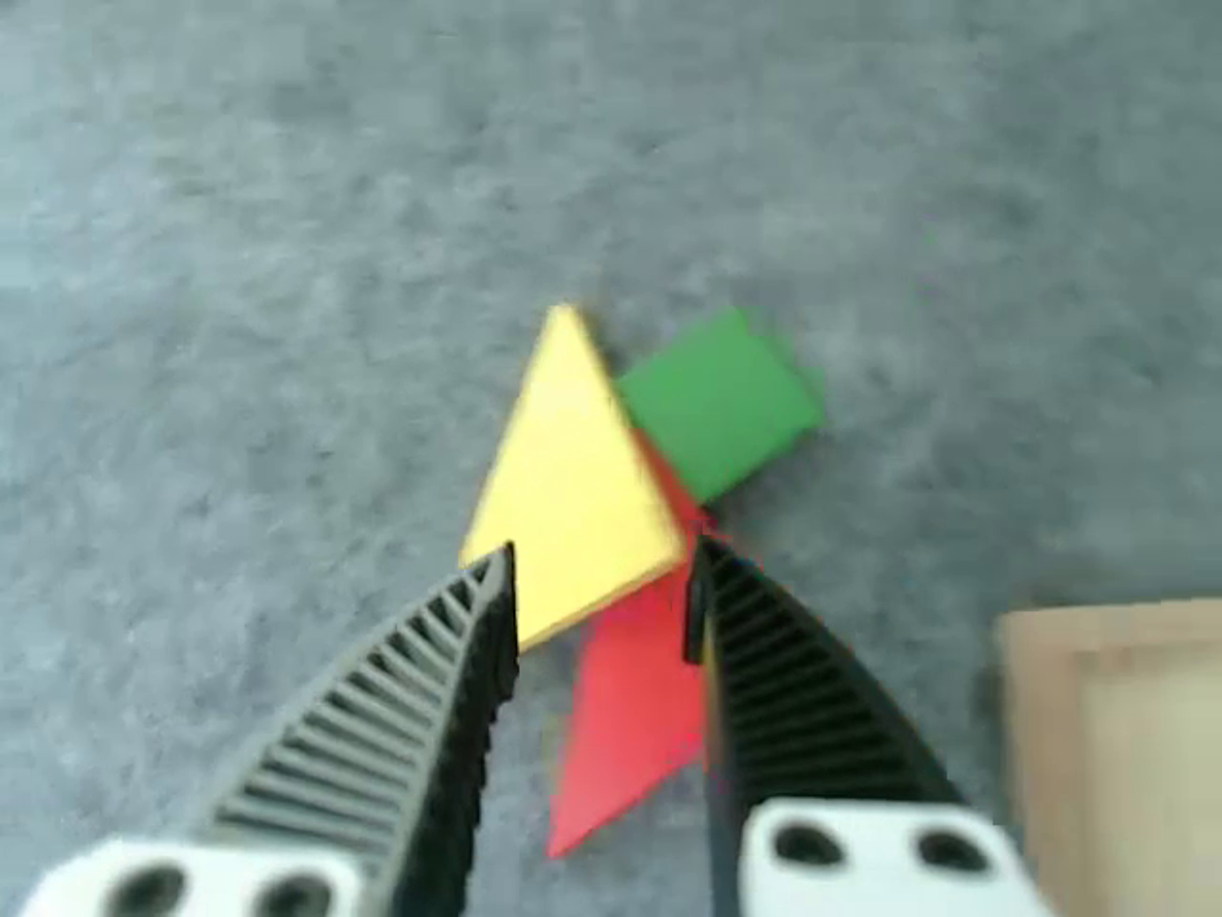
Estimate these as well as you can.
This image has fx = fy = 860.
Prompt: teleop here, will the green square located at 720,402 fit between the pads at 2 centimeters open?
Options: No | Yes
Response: No

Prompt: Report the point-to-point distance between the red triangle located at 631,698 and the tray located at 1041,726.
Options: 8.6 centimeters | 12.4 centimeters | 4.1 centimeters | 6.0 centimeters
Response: 8.6 centimeters

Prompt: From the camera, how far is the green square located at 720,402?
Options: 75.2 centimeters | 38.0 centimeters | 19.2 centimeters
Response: 19.2 centimeters

